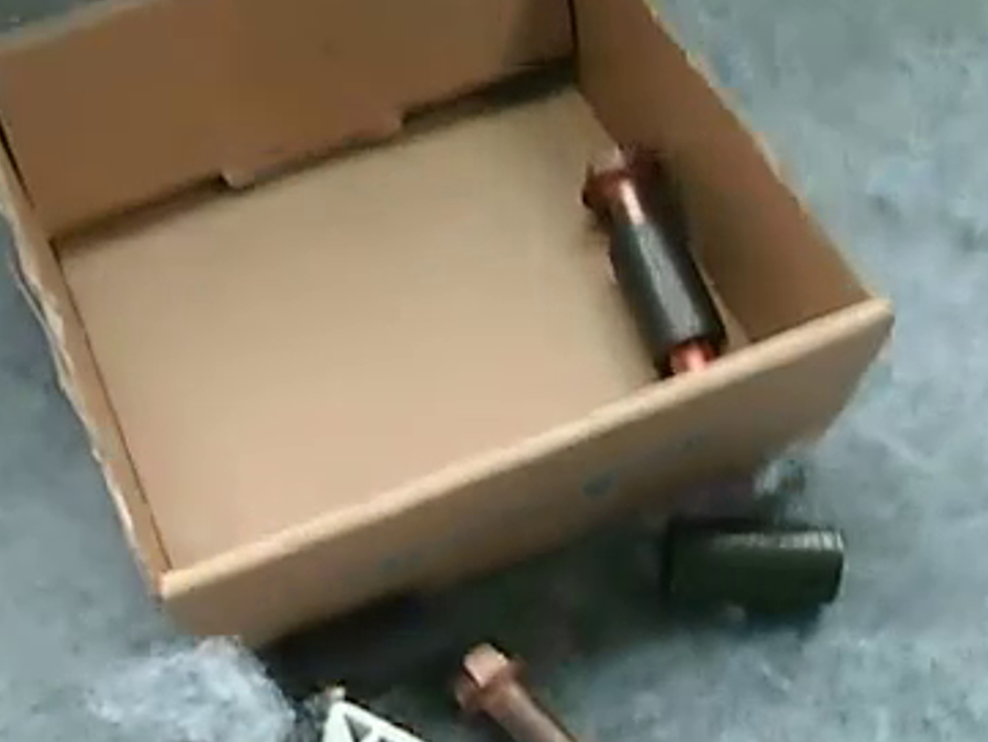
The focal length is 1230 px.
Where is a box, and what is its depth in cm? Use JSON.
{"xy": [518, 477], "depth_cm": 23.3}
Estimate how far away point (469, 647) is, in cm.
26.9
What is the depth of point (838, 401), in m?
0.264
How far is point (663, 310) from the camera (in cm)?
28.2
